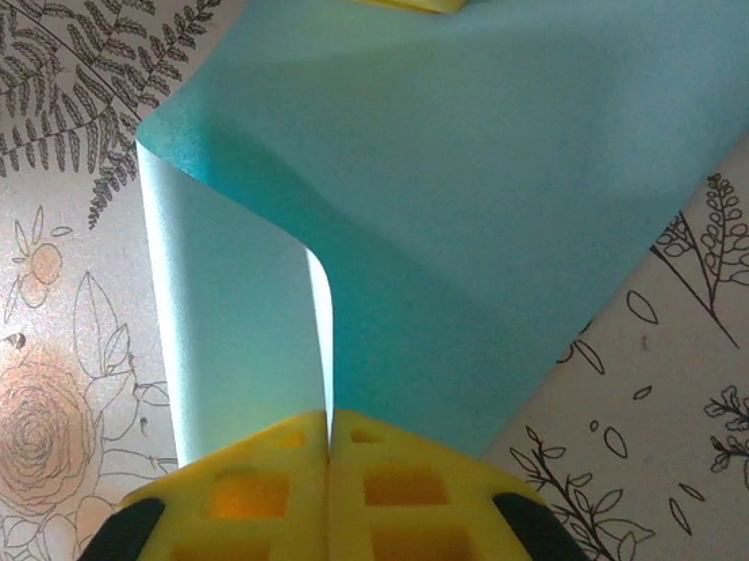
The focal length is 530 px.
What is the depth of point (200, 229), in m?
0.120
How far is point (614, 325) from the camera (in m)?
0.092
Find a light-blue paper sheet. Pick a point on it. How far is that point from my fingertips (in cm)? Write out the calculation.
Where the fingertips would meet: pixel (327, 437), depth ≈ 9.3 cm
Light-blue paper sheet: pixel (476, 168), depth ≈ 10.0 cm
Ahead = object depth − fingertip depth = 10.0 − 9.3 = 0.7 cm
Right of the fingertips ≈ 2.8 cm
Down from the fingertips ≈ -4.8 cm
Straight-line distance = √(ahead² + right² + down²) = √(0.7² + 2.8² + (-4.8)²) = 5.6 cm
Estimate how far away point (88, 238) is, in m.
0.133
